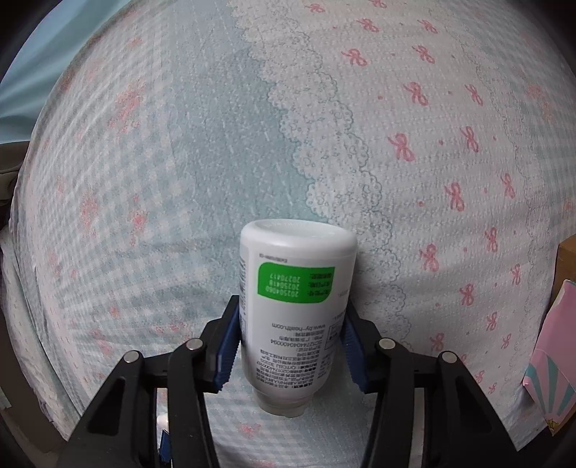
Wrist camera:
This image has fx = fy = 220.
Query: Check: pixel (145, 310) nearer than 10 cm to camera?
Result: No.
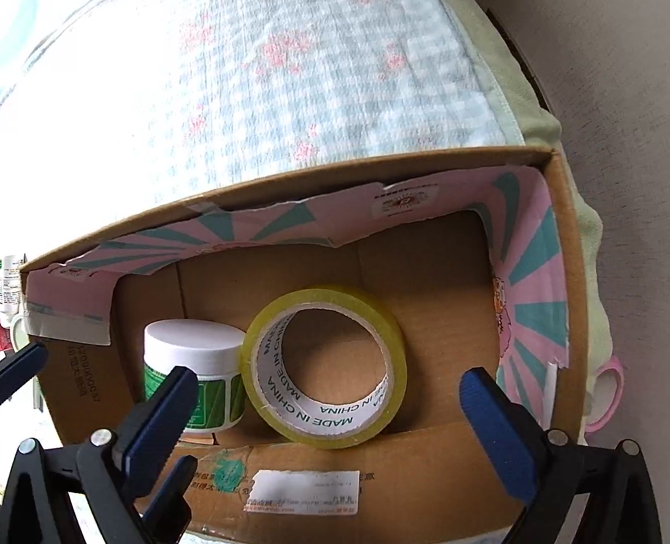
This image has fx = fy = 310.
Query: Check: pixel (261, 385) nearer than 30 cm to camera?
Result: Yes.
